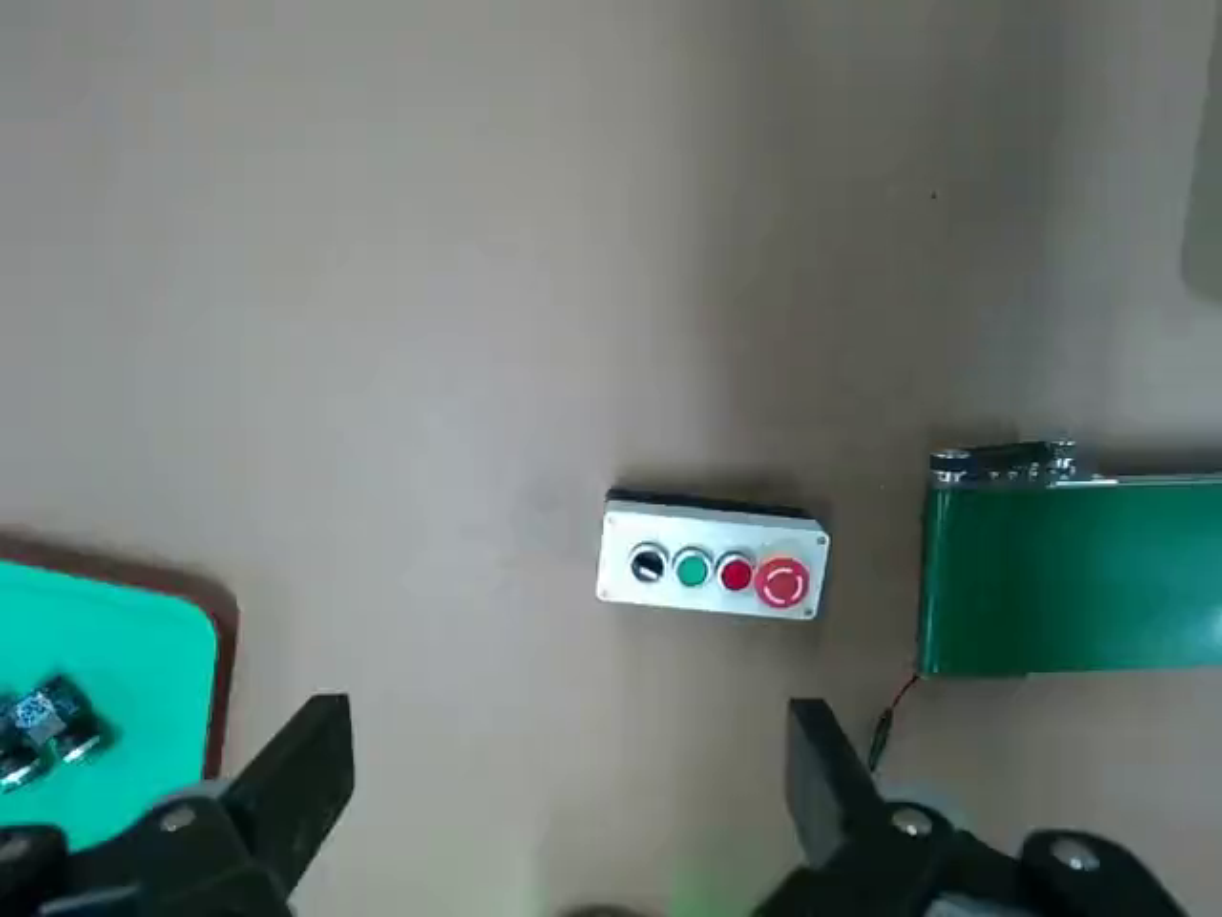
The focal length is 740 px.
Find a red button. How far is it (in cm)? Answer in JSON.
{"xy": [783, 581], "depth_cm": 54.2}
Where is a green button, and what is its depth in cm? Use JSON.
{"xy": [694, 568], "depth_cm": 54.8}
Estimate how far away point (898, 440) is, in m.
0.605
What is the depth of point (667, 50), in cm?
53.8
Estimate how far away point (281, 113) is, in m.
0.547
